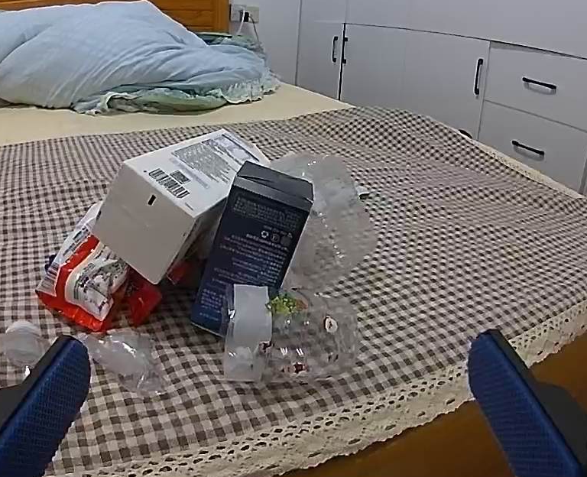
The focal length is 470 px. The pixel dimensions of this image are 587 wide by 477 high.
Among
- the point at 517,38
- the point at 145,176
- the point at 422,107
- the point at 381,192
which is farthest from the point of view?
the point at 422,107

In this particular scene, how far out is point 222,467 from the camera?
27.2 cm

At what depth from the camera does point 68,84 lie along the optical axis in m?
1.172

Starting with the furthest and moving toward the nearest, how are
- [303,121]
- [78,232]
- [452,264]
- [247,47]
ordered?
[247,47] > [303,121] > [452,264] > [78,232]

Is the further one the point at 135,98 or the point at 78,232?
the point at 135,98

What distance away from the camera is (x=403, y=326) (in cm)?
42.1

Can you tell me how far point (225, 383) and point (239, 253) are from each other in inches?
3.86

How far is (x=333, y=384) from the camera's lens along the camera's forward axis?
0.341 meters

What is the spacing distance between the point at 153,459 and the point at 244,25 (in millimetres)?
2238

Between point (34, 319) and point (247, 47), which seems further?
point (247, 47)

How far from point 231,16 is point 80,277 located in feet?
6.889

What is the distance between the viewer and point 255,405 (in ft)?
1.024

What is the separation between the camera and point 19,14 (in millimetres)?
1264

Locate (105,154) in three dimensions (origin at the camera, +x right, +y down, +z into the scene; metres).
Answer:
(-0.353, -0.154, 0.827)

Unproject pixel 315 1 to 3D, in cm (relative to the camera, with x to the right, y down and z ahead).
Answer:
(11.9, -120.3, 218.2)

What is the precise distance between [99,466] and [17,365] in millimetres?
113

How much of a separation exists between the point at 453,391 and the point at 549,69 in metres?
1.211

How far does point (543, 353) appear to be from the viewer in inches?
16.08

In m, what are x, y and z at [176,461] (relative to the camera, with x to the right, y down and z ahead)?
(-0.072, 0.142, 0.268)

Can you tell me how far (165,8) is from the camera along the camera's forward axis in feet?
6.317

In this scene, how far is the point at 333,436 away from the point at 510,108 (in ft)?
4.447

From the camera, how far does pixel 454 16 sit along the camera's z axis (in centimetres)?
145.8

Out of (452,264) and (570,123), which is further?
(570,123)
